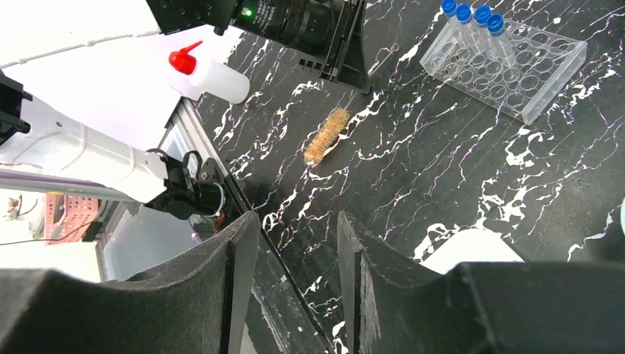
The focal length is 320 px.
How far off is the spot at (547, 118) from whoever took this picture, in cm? 31.2 cm
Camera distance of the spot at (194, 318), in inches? 2.6 in
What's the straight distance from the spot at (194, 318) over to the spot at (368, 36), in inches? 18.8 in
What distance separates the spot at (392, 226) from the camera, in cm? 39.4 cm
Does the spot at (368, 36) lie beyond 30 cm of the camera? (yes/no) yes
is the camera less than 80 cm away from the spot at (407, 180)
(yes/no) yes
